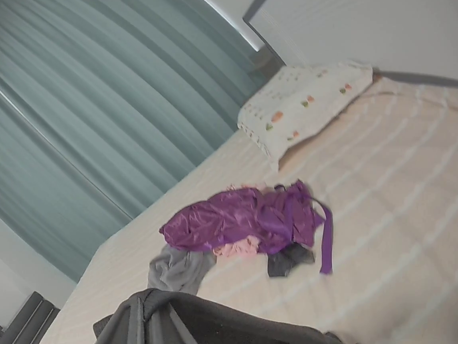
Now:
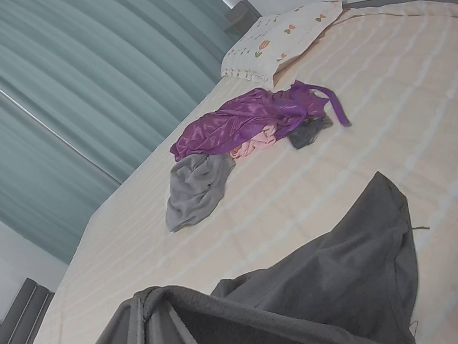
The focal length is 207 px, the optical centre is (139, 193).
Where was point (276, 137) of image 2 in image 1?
[257, 250]
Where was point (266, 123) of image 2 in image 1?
[250, 234]
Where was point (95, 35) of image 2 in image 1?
[114, 72]
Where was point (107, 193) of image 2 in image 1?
[118, 224]
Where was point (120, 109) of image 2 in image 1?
[135, 147]
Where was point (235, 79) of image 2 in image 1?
[248, 139]
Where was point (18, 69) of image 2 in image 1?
[40, 97]
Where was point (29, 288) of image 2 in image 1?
[35, 301]
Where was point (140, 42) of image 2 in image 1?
[159, 82]
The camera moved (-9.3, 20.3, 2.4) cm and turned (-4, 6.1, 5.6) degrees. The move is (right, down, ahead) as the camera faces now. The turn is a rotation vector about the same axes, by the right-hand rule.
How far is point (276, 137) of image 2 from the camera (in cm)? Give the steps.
Match in image 1: (257, 250)
Lens distortion: too large to triangulate
Depth ≈ 42.3 cm
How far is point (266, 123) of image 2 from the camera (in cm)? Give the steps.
Match in image 1: (250, 234)
Lens distortion: too large to triangulate
Depth ≈ 42.7 cm
